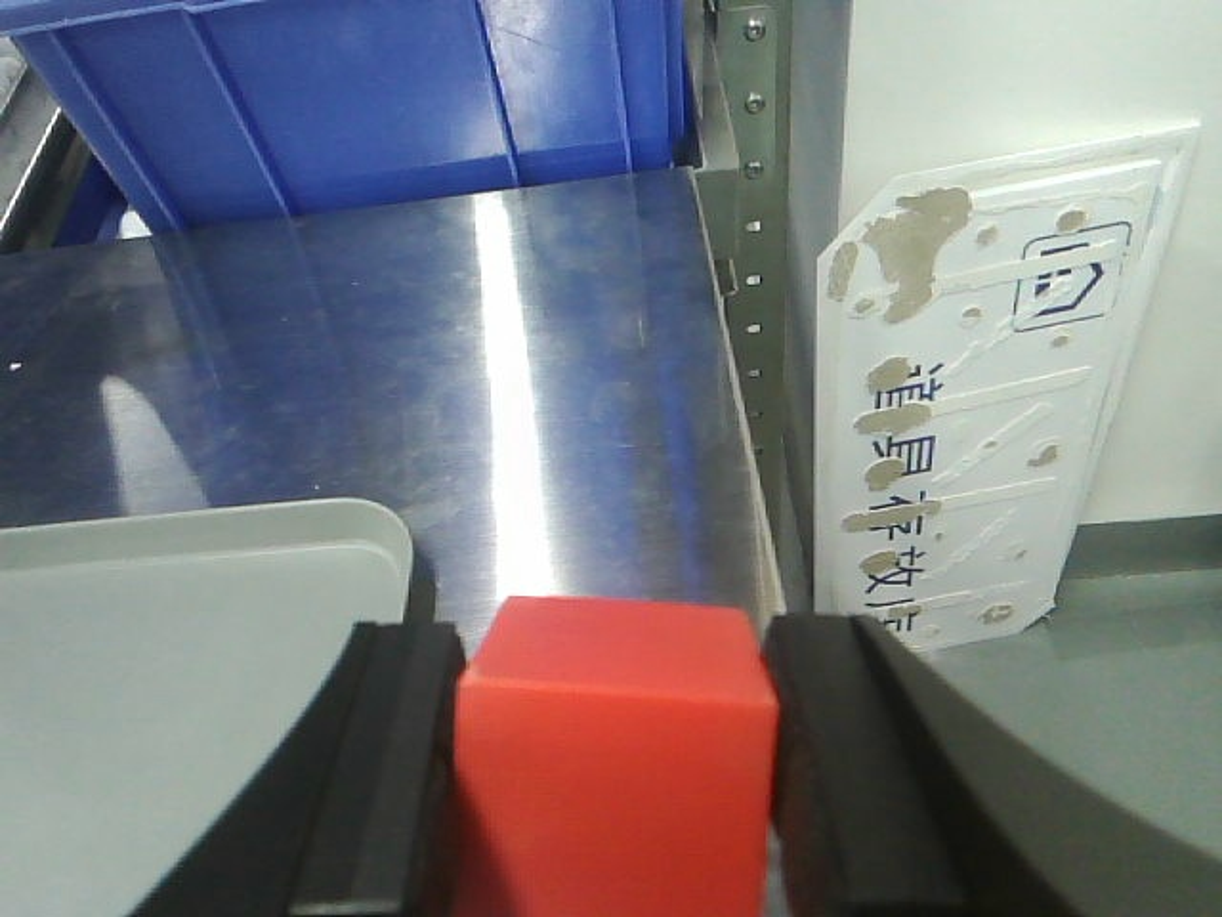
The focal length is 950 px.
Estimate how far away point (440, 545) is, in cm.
35.8
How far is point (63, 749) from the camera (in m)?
0.315
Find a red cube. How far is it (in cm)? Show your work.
Location: (615, 746)
Edge pixels: (455, 757), (774, 757)
Size in pixels = 774 - 455 = 319 px
Physical size ~ 3.3 cm
Depth = focal length * physical size / size in pixels = 950 * 3.3 / 319 = 9.8 cm
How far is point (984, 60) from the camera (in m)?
0.704
